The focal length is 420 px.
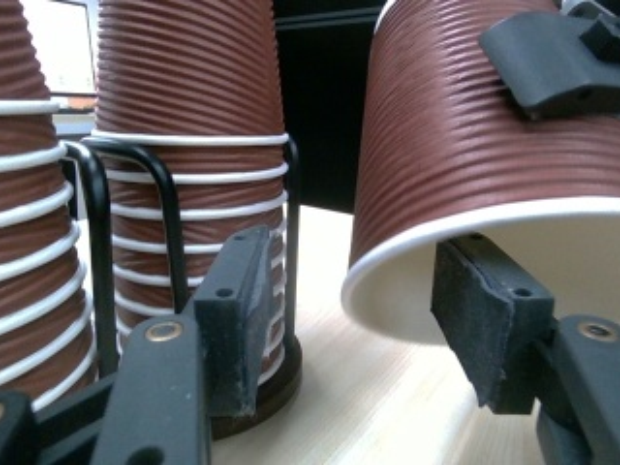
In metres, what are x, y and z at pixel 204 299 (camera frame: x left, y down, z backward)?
(0.019, 0.012, -0.074)

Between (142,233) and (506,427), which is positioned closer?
(142,233)

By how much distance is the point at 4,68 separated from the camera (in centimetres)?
11.0

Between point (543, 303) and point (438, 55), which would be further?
point (438, 55)

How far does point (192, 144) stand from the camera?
0.157 m

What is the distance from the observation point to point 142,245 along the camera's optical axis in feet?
0.553

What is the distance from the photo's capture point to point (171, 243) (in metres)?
0.159

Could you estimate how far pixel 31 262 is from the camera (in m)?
0.115

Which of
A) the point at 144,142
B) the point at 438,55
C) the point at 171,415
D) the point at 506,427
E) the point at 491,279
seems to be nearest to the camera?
the point at 171,415

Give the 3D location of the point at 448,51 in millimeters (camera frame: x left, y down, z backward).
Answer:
(-36, -47, -109)

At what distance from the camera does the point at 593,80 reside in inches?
3.15

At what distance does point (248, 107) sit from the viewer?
171 mm

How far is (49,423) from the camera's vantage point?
6.3 cm

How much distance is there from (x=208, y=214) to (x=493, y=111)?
0.111 m

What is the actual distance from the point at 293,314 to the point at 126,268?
0.090 m

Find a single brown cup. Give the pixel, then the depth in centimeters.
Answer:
(500, 146), 8.6 centimeters

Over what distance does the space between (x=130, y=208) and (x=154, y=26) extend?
69mm

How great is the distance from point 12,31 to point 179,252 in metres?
0.085
